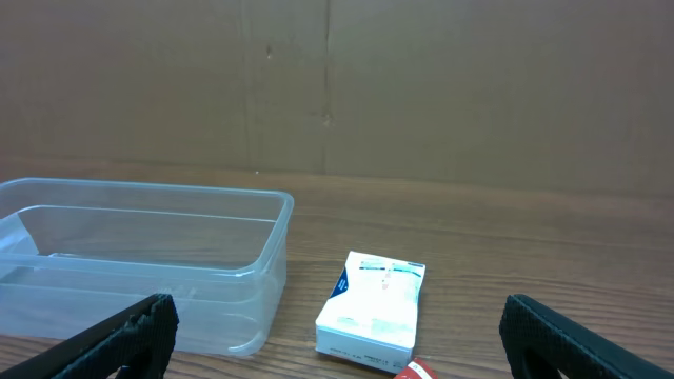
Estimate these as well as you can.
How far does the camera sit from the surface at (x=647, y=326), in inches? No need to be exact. 13 inches.
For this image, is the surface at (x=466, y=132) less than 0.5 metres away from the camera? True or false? False.
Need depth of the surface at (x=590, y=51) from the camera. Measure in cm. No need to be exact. 52 centimetres.
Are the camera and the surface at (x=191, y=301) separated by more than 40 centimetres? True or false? False.
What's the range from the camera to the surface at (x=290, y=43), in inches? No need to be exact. 23 inches.
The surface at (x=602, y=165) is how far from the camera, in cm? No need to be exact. 58 centimetres.
